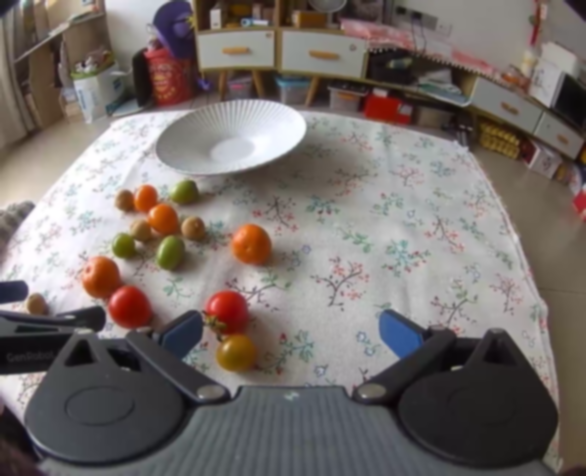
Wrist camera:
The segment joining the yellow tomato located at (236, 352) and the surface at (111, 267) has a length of 146 mm.
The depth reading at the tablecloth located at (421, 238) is 280 mm.
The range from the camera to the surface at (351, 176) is 347 mm.
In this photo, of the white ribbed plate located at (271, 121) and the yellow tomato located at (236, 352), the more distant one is the white ribbed plate.
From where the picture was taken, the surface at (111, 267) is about 218 mm away.
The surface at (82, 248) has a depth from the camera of 261 mm.
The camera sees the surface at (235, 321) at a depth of 200 mm.
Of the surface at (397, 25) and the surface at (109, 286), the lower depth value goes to the surface at (109, 286).
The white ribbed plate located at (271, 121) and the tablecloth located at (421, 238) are 266 mm apart.
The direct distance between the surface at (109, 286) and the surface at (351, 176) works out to 313 mm.
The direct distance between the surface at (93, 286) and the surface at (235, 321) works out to 141 mm.
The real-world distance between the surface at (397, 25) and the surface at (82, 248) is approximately 1488 mm.
